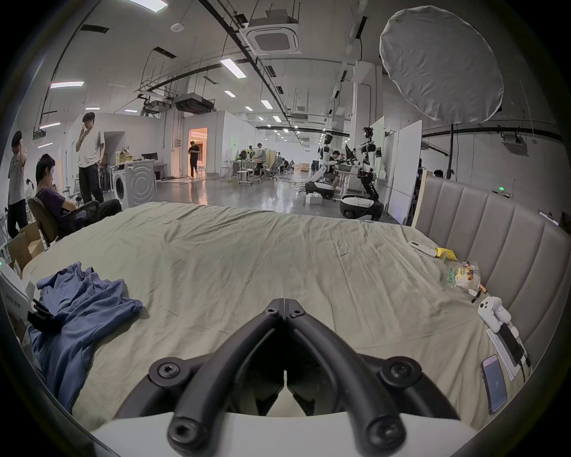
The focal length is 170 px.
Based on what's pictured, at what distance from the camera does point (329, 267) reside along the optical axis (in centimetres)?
47.6

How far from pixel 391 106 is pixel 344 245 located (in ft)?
23.675

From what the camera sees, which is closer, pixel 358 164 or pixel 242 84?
pixel 358 164

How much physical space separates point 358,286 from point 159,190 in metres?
5.798

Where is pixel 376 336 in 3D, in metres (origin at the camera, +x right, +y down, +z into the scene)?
(0.176, 0.210, 0.254)

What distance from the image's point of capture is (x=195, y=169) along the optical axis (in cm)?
606.2

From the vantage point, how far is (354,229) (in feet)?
2.611

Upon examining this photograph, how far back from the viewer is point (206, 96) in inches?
204.84

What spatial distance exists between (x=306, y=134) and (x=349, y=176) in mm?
3637

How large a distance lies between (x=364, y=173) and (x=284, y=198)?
1959 millimetres

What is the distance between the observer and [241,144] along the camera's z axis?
6.713 metres

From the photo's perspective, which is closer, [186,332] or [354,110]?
[186,332]

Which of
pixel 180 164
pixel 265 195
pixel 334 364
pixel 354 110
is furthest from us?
pixel 180 164

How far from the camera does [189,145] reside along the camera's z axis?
6.014 metres

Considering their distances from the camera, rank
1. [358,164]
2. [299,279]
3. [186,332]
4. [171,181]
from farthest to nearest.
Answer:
[171,181], [358,164], [299,279], [186,332]

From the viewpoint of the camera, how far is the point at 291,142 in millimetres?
6496

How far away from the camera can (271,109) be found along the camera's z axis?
247.22 inches

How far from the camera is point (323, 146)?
3.568m

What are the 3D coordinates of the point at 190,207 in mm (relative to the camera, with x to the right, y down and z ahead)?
(-585, -127, 923)

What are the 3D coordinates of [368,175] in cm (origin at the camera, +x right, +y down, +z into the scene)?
(127.2, -81.2, 231.4)

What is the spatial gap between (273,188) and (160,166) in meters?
5.012

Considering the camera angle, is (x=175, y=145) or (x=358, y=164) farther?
(x=175, y=145)

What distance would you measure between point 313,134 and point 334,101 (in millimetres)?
1815
